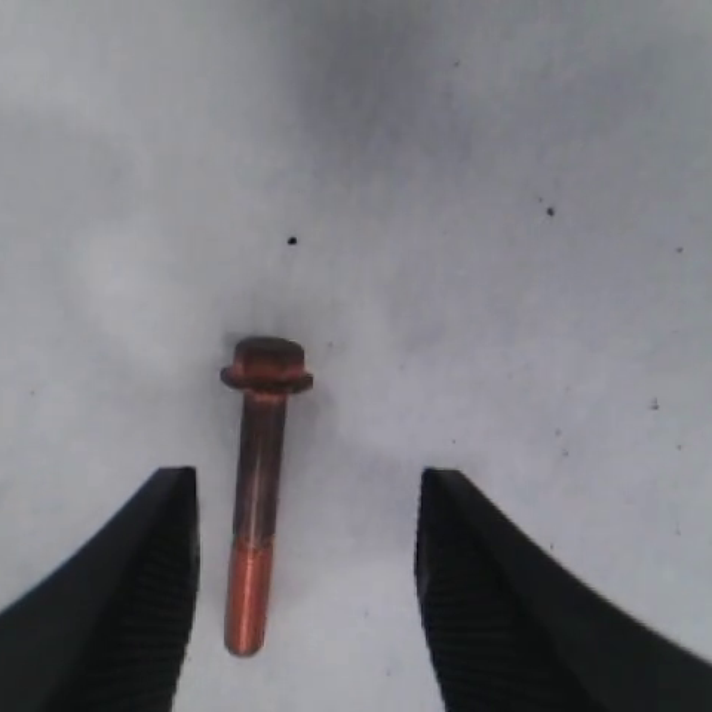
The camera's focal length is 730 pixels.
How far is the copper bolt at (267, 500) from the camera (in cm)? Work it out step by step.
Actual size ≈ 6.3 cm
Edge pixels: (266, 337), (269, 596)
Size in pixels = √((269 − 266)² + (596 − 337)²) = 259 px
Depth = focal length × actual size ÷ size in pixels = 730 × 6.3 ÷ 259 = 17.8 cm
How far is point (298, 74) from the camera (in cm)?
17.1
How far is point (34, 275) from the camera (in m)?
0.176
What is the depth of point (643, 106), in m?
0.168
